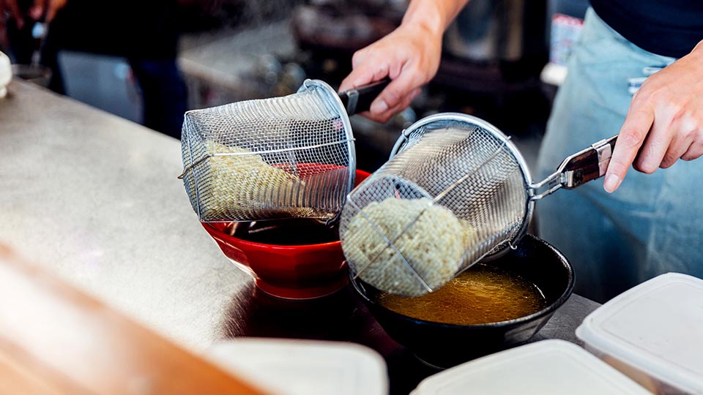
### Could you estimate how far point x=532, y=281 is from the camera?
(a) 9 inches
(b) 86 inches
(c) 19 inches
(d) 41 inches
d

### Quick sanity check: the black bowl at x=482, y=336 more than 10 inches out from the camera?
(a) Yes
(b) No
a

### what is distance of point x=47, y=330 to the camera
(a) 96 inches
(b) 194 inches
(c) 48 inches
(d) 24 inches
d

### If I'm looking through this camera, how far away is the metal noodle strainer basket at x=447, y=203?
(a) 66 inches
(b) 114 inches
(c) 38 inches
c

